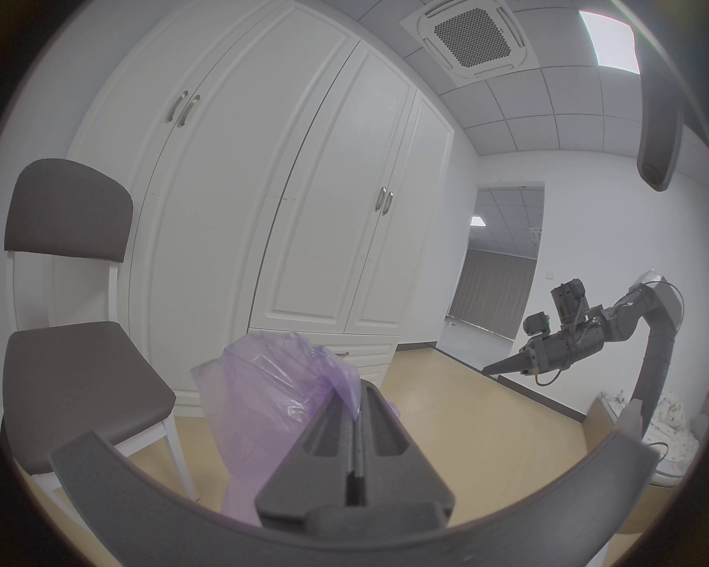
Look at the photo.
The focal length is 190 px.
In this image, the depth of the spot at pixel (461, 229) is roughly 224.3 cm.
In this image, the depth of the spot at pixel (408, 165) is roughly 80.4 cm.
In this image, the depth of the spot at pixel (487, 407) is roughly 118.0 cm.
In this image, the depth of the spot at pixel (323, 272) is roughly 70.4 cm.
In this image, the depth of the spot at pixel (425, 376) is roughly 157.3 cm.
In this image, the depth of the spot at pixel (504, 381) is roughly 167.2 cm.
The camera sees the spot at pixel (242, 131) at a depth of 42.5 cm.
